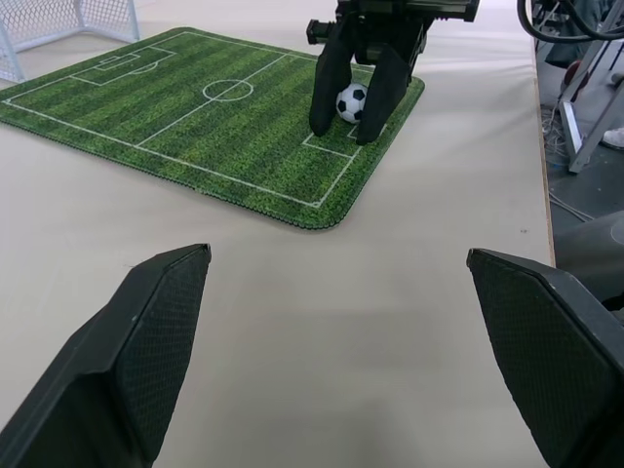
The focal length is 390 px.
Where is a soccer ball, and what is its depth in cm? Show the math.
Pixel: (352, 99)
Edge pixels: (346, 121), (354, 84)
Apparent size = √((354 − 346)² + (121 − 84)²) = 38 px
Real size ≈ 2.2 cm
Distance = focal length × real size ÷ apparent size = 390 × 2.2 ÷ 38 = 22.6 cm
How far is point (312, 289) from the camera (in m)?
0.141
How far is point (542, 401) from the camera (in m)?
0.071
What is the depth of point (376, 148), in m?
0.216
